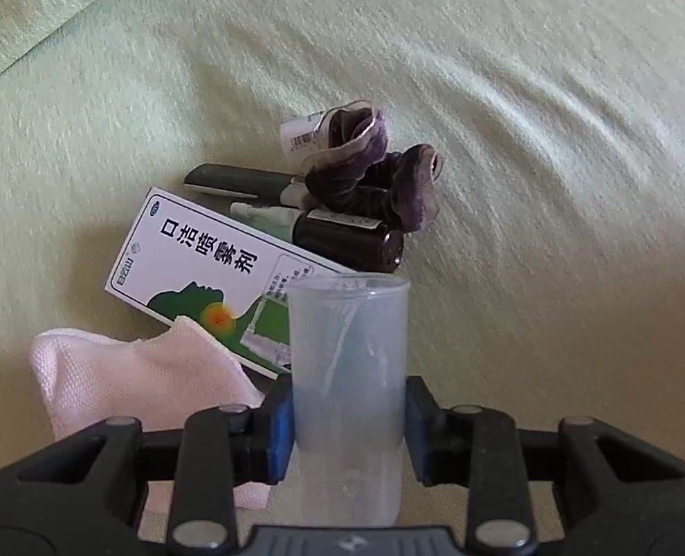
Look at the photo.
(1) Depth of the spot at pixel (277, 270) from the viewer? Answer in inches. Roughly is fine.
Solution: About 9 in.
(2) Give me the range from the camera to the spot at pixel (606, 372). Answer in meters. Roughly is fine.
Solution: I'd say 0.21 m.
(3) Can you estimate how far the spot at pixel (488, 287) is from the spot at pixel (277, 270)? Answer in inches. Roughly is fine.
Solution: They're about 4 in apart.
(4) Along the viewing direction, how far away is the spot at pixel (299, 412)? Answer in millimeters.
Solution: I'd estimate 128 mm.
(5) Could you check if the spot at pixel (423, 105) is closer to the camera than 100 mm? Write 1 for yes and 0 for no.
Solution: 0
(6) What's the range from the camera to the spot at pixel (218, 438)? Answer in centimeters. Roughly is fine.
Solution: About 9 cm.
